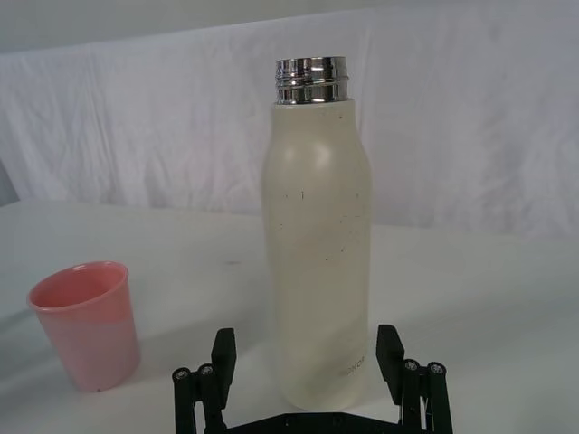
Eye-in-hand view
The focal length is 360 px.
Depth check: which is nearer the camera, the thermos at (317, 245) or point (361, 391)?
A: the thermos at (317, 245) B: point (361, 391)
A
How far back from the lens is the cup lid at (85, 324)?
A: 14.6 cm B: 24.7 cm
B
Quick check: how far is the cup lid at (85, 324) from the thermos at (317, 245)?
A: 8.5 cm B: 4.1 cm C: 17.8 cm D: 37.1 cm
C
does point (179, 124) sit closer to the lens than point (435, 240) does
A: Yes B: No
B
